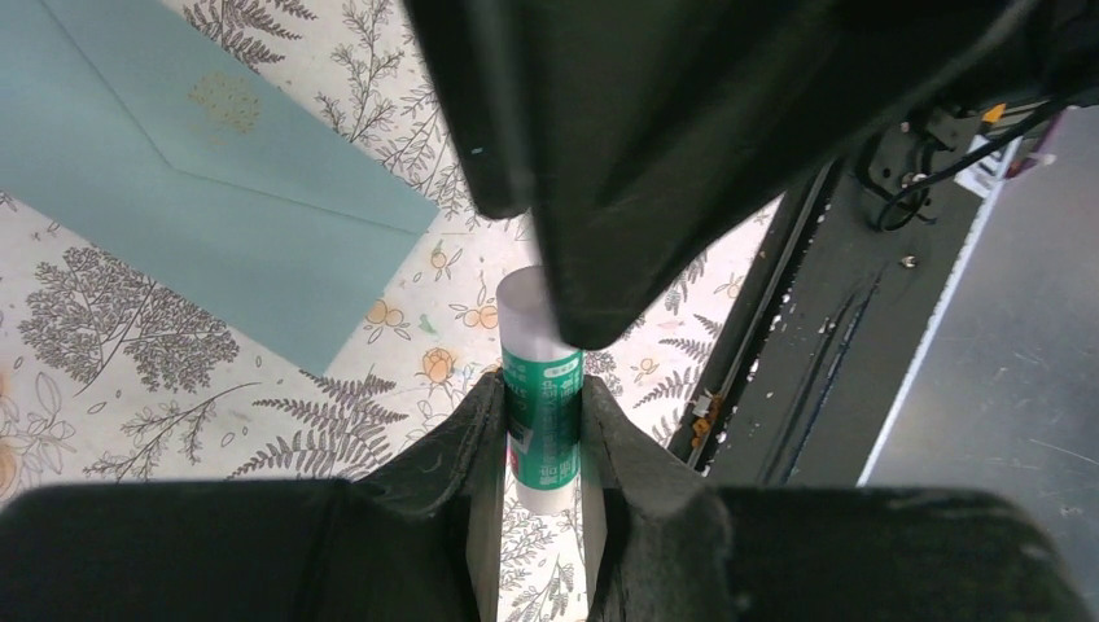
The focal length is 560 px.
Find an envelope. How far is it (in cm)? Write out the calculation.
Location: (162, 152)
Endpoints: (124, 261), (245, 68)
Apparent size = √((245 - 124)² + (261 - 68)²) = 228 px
True size ≈ 10.9 cm
Distance = focal length × true size / apparent size = 560 × 10.9 / 228 = 26.8 cm
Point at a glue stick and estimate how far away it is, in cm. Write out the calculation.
Location: (543, 363)
Endpoints: (506, 392), (579, 387)
Apparent size = √((579 - 506)² + (392 - 387)²) = 73 px
True size ≈ 1.7 cm
Distance = focal length × true size / apparent size = 560 × 1.7 / 73 = 13.0 cm
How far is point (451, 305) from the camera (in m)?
0.308
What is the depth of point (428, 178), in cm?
29.6
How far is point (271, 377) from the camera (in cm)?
28.7
